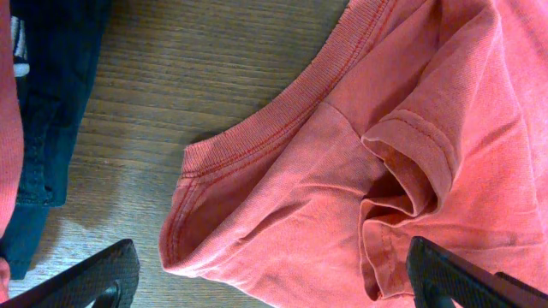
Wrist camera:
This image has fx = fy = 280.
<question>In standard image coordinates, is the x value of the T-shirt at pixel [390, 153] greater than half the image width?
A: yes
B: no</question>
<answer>A: yes</answer>
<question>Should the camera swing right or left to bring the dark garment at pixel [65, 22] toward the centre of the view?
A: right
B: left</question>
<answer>B: left</answer>
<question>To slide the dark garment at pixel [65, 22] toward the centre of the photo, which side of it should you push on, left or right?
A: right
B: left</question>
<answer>B: left</answer>
